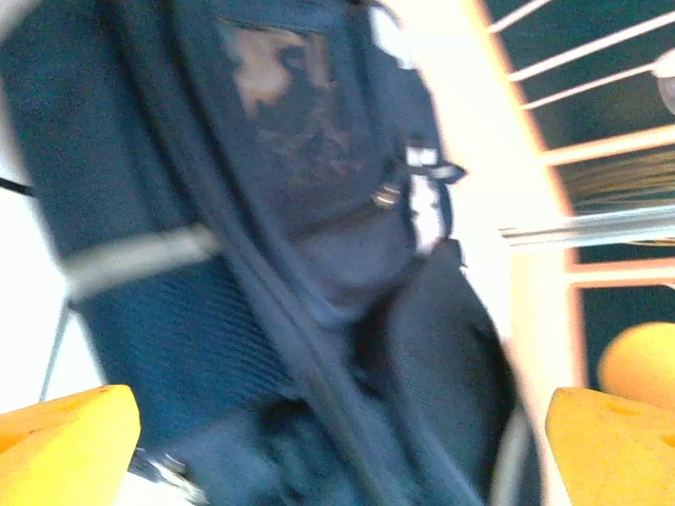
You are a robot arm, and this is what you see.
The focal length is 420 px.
(1) What's the distance to pixel column 382, row 197 from the camera position? No need to be exact.
Solution: 27 cm.
(2) Is pixel column 341, row 149 less than 60 cm out from the lens?
Solution: yes
(3) distance camera pixel column 615, row 344
No need to be exact.
Solution: Estimated at 68 cm.
(4) What is the range offset of pixel column 574, row 383 behind pixel column 469, row 51? No need to be exact.
Solution: My estimate is 32 cm.
(5) Pixel column 640, row 136 is how far from the camera? No need to be exact.
Solution: The camera is 50 cm from pixel column 640, row 136.
(6) Distance of pixel column 102, row 89 relative to pixel column 615, row 344? No need to be exact.
Solution: I get 79 cm.
(7) What is the distance between the camera and pixel column 102, row 89? No need to be exact.
Solution: Somewhere near 15 cm.
(8) Judging from the image, how far is pixel column 640, row 136 from pixel column 382, row 197? No need to be exact.
Solution: I get 42 cm.
